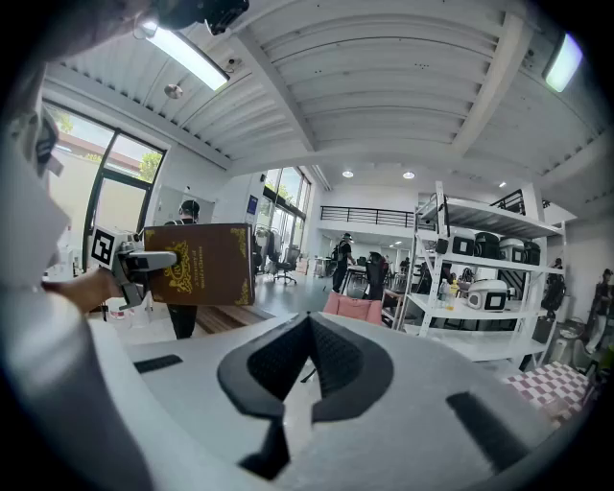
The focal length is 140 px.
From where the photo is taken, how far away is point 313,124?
5.122 feet

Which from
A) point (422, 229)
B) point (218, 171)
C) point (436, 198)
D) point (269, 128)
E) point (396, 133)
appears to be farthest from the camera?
point (422, 229)

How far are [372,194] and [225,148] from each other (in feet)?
22.568

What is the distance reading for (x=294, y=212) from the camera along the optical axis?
5.937 metres

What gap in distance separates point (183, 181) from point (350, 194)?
7199mm

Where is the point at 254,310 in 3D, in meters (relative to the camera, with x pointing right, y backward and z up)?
(-0.880, -2.167, -1.137)

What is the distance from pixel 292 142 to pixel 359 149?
41.30 inches

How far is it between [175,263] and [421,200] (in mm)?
8656

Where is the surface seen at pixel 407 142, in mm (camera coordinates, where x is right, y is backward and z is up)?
(1234, -1388, 1235)

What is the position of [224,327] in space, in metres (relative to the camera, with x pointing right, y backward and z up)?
(-1.185, -1.692, -1.217)

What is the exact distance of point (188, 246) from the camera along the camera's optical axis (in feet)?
0.722

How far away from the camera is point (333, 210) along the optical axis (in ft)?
25.108

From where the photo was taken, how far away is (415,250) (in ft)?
4.547

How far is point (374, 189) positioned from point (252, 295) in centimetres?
809.5

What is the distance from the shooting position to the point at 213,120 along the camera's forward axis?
1490 mm

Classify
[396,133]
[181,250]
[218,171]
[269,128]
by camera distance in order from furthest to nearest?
[218,171] → [269,128] → [396,133] → [181,250]

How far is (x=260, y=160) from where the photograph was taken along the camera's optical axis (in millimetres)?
2265

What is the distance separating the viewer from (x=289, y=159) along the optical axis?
80.84 inches

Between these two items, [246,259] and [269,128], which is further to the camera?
[269,128]

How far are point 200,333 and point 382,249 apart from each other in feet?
27.119

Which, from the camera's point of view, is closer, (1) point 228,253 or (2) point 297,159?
(1) point 228,253

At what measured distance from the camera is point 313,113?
138.7 centimetres

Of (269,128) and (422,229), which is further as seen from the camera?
(422,229)
